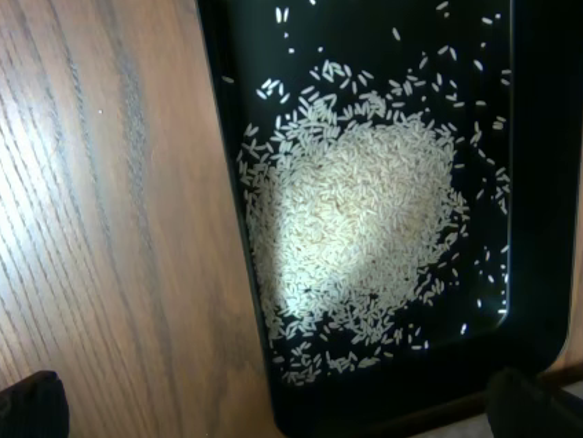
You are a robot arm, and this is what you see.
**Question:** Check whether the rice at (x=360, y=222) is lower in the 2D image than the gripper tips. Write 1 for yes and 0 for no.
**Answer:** 0

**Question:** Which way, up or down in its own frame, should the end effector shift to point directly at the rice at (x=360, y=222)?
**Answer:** Down

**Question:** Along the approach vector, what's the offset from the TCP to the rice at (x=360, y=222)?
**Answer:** Around 16.7cm

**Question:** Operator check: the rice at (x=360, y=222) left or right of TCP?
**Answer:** Right

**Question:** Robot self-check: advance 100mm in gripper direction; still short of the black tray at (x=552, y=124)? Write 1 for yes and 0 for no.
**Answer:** 1

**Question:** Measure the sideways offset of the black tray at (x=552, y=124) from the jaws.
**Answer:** 15.6cm right

